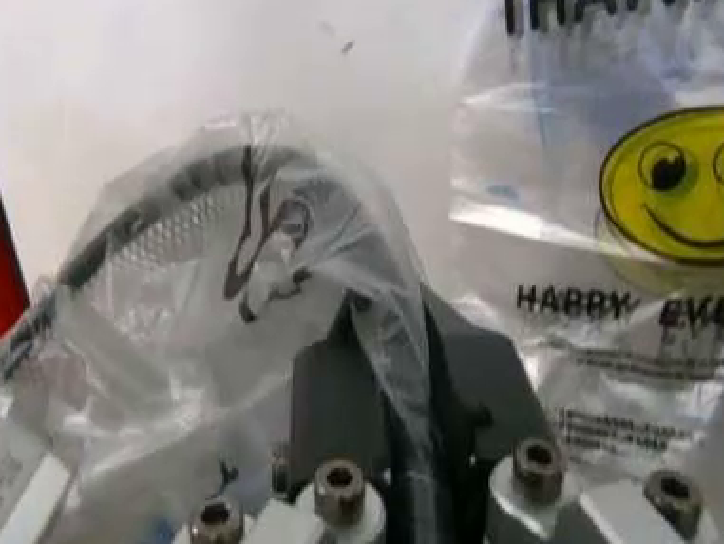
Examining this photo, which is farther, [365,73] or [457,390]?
[365,73]

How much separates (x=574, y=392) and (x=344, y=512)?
33.8cm

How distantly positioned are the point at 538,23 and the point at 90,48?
0.440m

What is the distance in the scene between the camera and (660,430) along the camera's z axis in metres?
0.367

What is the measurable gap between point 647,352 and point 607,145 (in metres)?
0.092

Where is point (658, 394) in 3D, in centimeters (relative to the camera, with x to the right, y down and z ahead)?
(17.0, 5.4, 36.5)

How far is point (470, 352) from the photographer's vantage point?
0.373ft

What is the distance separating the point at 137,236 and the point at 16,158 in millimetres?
660

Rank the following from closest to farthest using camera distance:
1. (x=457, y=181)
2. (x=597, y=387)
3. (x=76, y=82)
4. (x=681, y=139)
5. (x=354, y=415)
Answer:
(x=354, y=415)
(x=681, y=139)
(x=597, y=387)
(x=457, y=181)
(x=76, y=82)

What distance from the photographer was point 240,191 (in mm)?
145

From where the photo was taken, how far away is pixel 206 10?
1.713 feet

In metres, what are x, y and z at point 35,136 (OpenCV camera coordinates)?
(-0.373, -0.116, 0.686)

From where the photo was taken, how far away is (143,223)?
0.164 meters

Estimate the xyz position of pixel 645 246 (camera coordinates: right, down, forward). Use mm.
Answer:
(156, -10, 353)

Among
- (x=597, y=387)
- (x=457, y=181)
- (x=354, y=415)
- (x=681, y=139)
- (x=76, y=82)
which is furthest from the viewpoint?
(x=76, y=82)

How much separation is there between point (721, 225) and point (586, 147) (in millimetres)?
76

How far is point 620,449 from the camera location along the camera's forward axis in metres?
0.380

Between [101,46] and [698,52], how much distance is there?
50.8 cm

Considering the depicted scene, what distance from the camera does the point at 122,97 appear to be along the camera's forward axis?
601 mm

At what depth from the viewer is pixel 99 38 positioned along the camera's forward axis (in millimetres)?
594

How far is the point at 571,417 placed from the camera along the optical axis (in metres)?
0.395

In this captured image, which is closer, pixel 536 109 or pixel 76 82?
pixel 536 109
